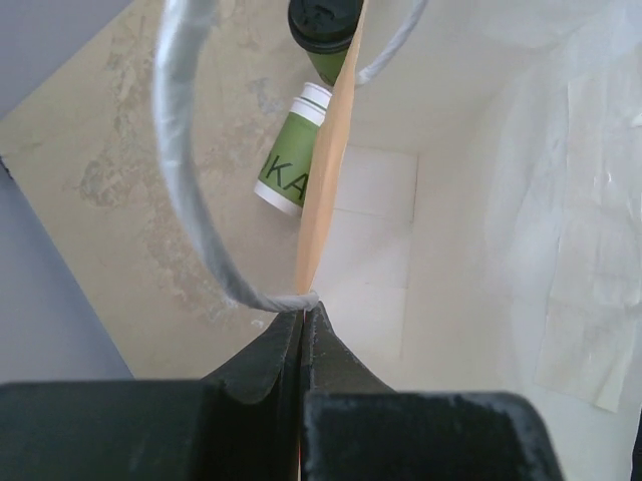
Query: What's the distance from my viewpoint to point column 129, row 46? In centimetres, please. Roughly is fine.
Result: approx. 56 cm
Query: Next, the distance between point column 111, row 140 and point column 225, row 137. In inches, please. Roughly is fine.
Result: approx. 7 in
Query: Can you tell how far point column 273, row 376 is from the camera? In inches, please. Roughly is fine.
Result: approx. 3 in
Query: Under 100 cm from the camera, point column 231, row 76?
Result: yes
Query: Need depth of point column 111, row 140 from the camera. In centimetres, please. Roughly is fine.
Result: approx. 54 cm
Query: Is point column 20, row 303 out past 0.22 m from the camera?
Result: yes
